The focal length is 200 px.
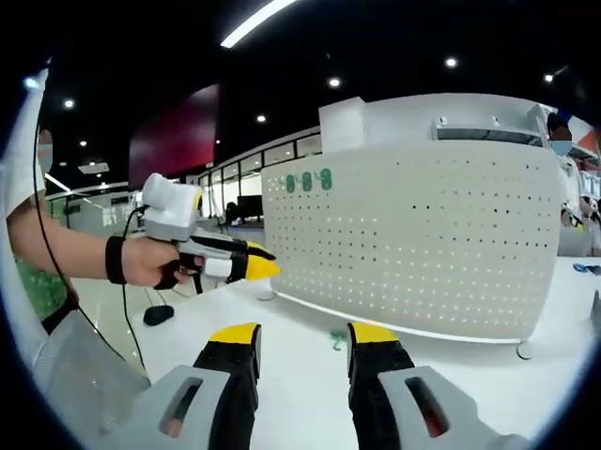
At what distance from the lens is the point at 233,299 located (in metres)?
0.546

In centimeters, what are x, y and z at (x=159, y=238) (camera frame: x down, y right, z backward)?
(0.8, -16.7, -18.5)

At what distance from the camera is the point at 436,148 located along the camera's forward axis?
258mm

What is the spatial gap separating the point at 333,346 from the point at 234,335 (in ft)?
1.020

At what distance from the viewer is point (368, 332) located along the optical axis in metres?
0.088

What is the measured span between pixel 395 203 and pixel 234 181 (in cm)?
548.1

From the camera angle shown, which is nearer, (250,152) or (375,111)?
(375,111)

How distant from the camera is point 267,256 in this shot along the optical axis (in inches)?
11.29

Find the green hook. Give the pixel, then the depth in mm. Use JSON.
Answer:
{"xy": [338, 336], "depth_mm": 358}

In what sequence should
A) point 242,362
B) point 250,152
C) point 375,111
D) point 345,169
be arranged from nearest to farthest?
point 242,362, point 345,169, point 375,111, point 250,152

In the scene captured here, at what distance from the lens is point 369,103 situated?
2.484 meters

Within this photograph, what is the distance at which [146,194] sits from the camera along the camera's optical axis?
17.2cm

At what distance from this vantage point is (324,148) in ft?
9.187

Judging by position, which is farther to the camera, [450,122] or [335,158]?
[450,122]

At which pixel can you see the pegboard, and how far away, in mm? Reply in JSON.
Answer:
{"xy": [423, 244], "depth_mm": 304}

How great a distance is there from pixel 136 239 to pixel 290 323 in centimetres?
35.9

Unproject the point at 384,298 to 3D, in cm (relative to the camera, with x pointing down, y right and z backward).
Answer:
(13.6, 16.4, -36.5)

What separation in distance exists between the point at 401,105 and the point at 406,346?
3.056 m

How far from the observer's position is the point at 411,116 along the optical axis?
214.1 cm
